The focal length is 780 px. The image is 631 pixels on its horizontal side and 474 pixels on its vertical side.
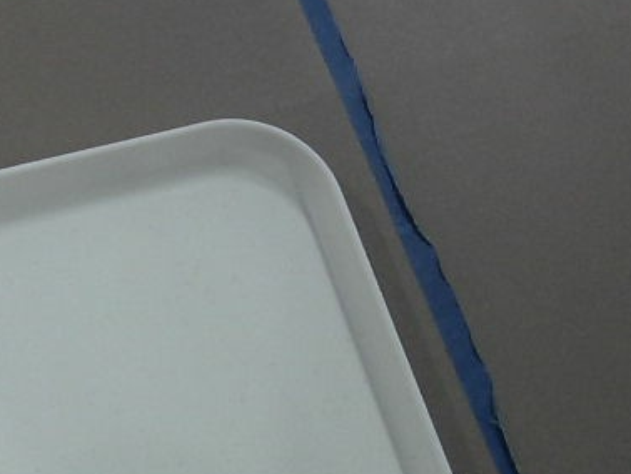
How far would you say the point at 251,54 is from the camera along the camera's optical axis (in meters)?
0.278

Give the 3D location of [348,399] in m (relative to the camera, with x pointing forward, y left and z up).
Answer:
(0.234, -0.010, -0.049)

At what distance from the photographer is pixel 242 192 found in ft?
0.837

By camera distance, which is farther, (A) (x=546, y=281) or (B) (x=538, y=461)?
(A) (x=546, y=281)

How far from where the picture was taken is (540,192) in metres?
0.274

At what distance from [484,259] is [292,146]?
0.074 m

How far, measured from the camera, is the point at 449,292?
10.04 inches

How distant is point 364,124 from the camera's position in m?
0.274

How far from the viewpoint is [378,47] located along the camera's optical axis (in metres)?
0.287

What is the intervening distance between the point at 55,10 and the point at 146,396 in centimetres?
14.1

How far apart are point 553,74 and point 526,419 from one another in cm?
13.0

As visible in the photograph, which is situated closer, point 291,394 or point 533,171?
point 291,394

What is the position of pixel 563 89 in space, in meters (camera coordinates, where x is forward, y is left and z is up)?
(0.292, -0.091, 0.054)

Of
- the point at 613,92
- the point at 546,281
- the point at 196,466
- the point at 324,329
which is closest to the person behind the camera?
the point at 196,466

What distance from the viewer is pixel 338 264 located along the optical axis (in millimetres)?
251

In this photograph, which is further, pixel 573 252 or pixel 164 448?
pixel 573 252

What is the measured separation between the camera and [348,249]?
25.2cm

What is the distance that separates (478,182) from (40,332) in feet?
0.501

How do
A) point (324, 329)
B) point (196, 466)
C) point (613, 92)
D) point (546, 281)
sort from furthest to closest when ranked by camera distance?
1. point (613, 92)
2. point (546, 281)
3. point (324, 329)
4. point (196, 466)

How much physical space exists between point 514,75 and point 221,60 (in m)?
0.107

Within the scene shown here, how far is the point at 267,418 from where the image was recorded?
229 mm

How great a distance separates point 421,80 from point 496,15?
44 millimetres

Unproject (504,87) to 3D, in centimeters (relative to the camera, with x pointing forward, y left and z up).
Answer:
(28.9, -6.9, 5.4)
